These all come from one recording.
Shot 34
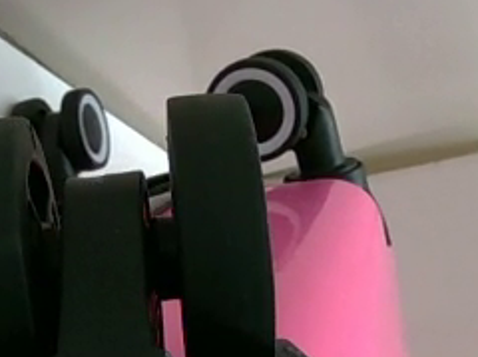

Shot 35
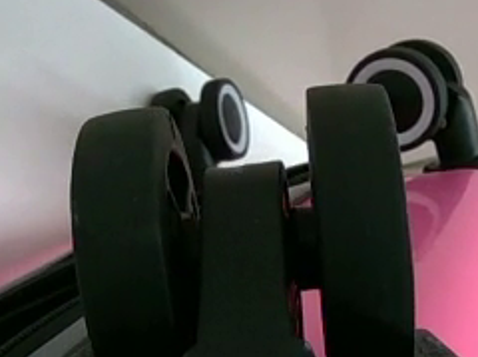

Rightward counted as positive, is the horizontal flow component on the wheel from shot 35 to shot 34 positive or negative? negative
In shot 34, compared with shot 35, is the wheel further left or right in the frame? left
